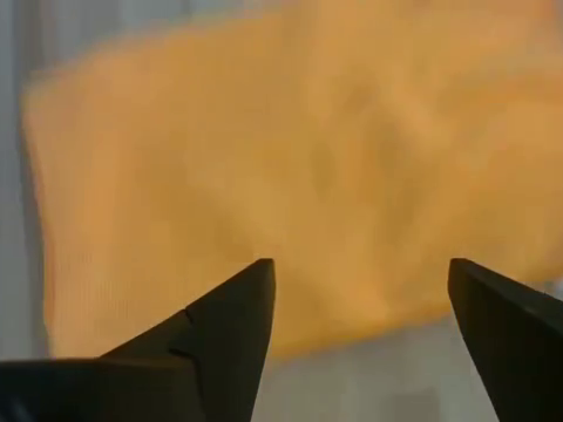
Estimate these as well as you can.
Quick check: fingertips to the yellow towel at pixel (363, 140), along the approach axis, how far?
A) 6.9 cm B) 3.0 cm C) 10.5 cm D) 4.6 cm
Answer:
C
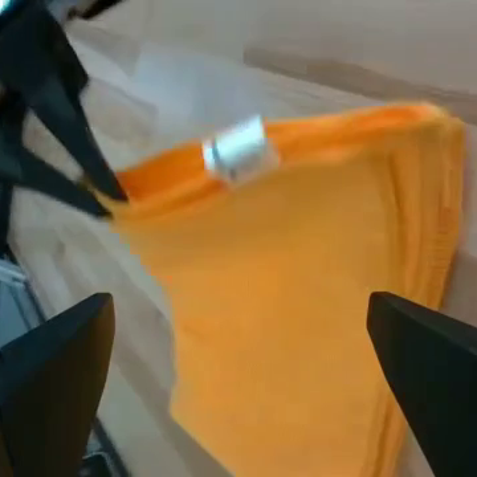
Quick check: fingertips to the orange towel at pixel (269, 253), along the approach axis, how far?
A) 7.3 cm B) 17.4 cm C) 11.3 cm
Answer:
C
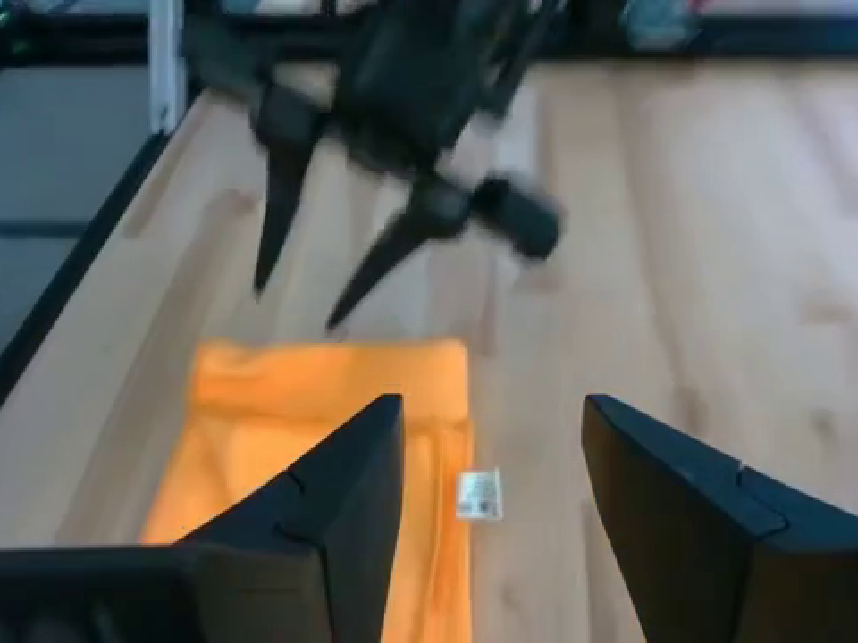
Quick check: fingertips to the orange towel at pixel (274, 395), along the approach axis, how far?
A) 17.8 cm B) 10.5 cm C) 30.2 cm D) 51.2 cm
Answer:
A
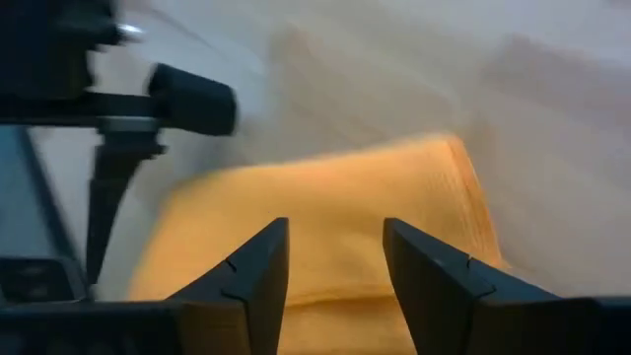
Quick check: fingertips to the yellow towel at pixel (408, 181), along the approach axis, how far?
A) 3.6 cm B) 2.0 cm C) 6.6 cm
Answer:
A
